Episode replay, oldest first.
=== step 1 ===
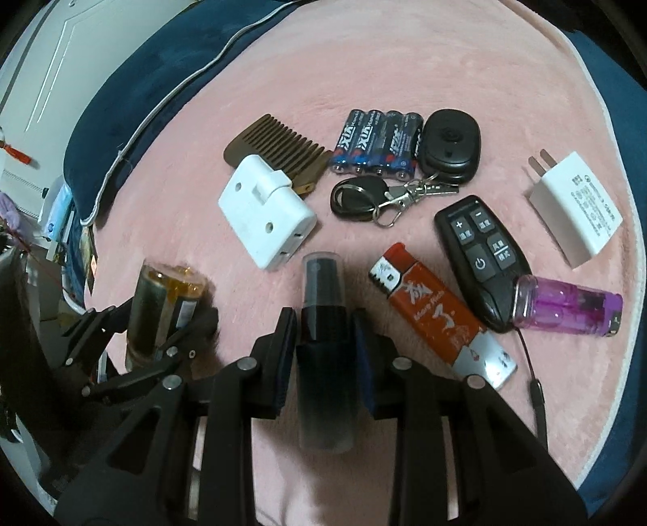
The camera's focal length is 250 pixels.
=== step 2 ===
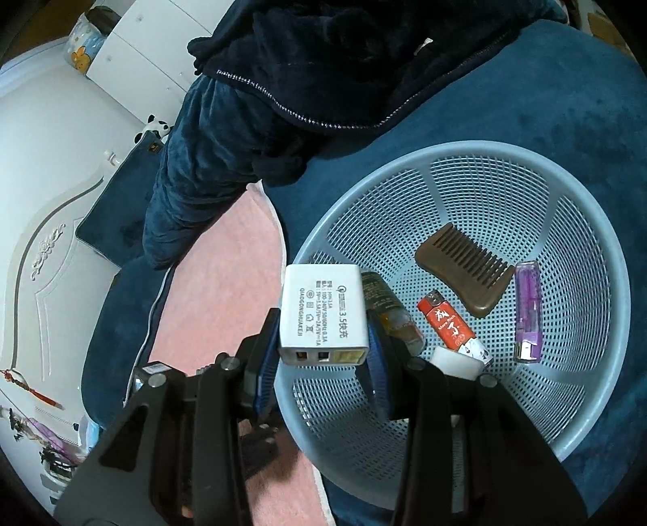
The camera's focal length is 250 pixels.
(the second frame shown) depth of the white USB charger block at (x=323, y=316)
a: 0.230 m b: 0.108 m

b

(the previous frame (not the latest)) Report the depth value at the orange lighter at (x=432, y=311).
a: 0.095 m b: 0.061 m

a

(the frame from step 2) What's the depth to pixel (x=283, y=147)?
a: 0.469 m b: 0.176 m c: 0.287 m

a

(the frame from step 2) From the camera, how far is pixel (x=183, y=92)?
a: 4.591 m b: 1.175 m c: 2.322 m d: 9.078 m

b

